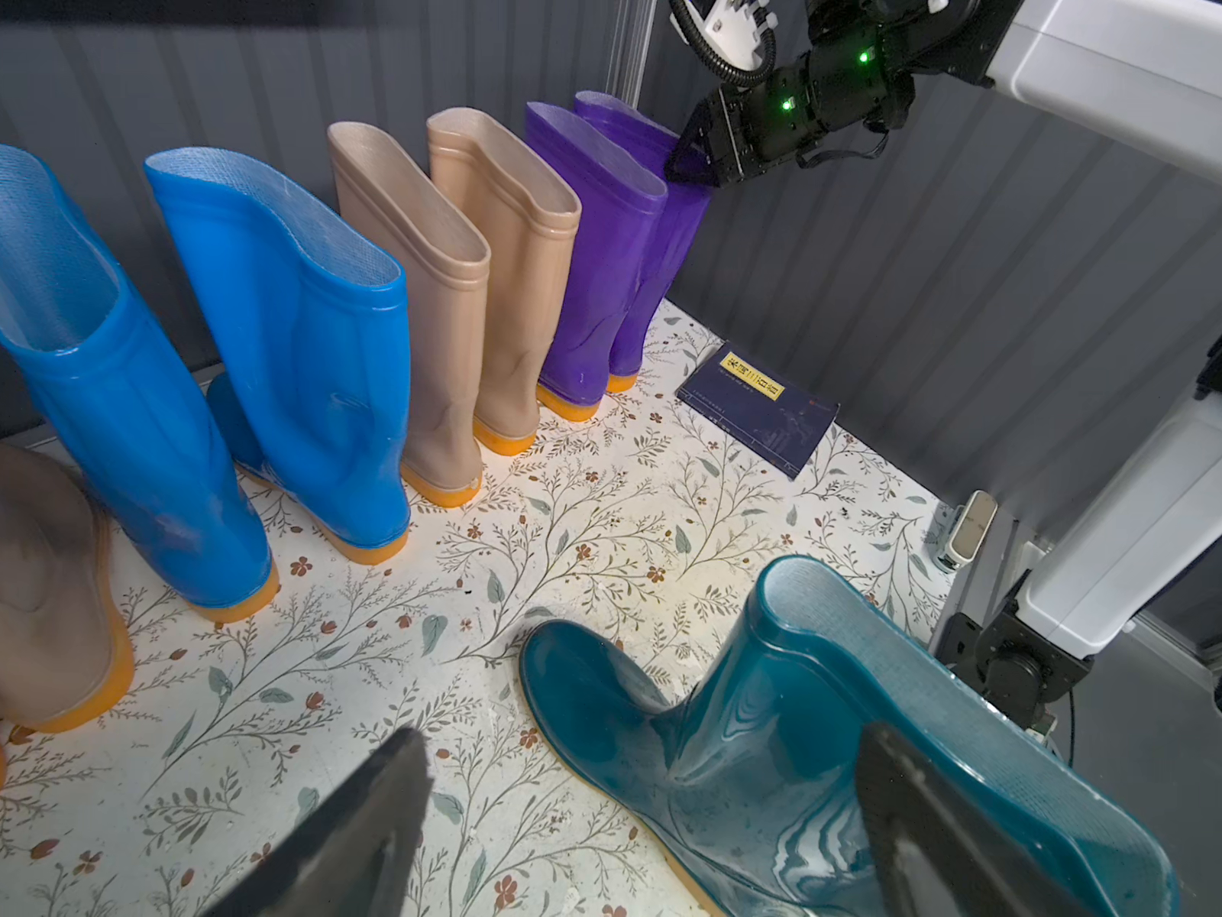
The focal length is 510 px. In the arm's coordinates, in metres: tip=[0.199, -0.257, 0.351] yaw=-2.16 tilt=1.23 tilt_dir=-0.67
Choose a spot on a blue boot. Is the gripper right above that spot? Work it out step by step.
Blue boot: at (732, 769)
Where the gripper would land: (524, 906)
Gap right in the image ≈ 0.086 m
Gap up in the image ≈ 0.041 m
Image right, in the arm's axes = (cos(yaw), sin(yaw)) = (cos(-2.16), sin(-2.16)) = (-0.556, -0.831)
Image up, in the arm's axes = (-sin(yaw), cos(yaw)) = (0.831, -0.556)
Move = gap right · image right + gap up · image up = 0.086 · (-0.556, -0.831) + 0.041 · (0.831, -0.556) = (-0.014, -0.094) m
New position = tip + move = (0.199, -0.257) + (-0.014, -0.094) = (0.185, -0.351) m
Distance to move = √((-0.014)² + (-0.094)²) = 0.095 m
Lined up (within 0.02 m)? 0.095 ≥ 0.02, so no
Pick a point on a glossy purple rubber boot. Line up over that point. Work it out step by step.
Glossy purple rubber boot: at (620, 192)
Where the gripper would land: (524, 906)
Gap right in the image ≈ -0.002 m
Gap up in the image ≈ 0.402 m
Image right, in the arm's axes = (cos(yaw), sin(yaw)) = (cos(-2.16), sin(-2.16)) = (-0.556, -0.831)
Image up, in the arm's axes = (-sin(yaw), cos(yaw)) = (0.831, -0.556)
Move = gap right · image right + gap up · image up = -0.002 · (-0.556, -0.831) + 0.402 · (0.831, -0.556) = (0.335, -0.222) m
New position = tip + move = (0.199, -0.257) + (0.335, -0.222) = (0.534, -0.479) m
Distance to move = √(0.335² + (-0.222)²) = 0.402 m
Already lined up (within 0.02 m)? 0.402 ≥ 0.02, so no
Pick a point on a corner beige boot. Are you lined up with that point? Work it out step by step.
Corner beige boot: at (391, 205)
Where the gripper would land: (524, 906)
Gap right in the image ≈ -0.143 m
Gap up in the image ≈ 0.294 m
Image right, in the arm's axes = (cos(yaw), sin(yaw)) = (cos(-2.16), sin(-2.16)) = (-0.556, -0.831)
Image up, in the arm's axes = (-sin(yaw), cos(yaw)) = (0.831, -0.556)
Move = gap right · image right + gap up · image up = -0.143 · (-0.556, -0.831) + 0.294 · (0.831, -0.556) = (0.324, -0.045) m
New position = tip + move = (0.199, -0.257) + (0.324, -0.045) = (0.523, -0.302) m
Distance to move = √(0.324² + (-0.045)²) = 0.327 m
Lined up (within 0.02 m)? 0.327 ≥ 0.02, so no
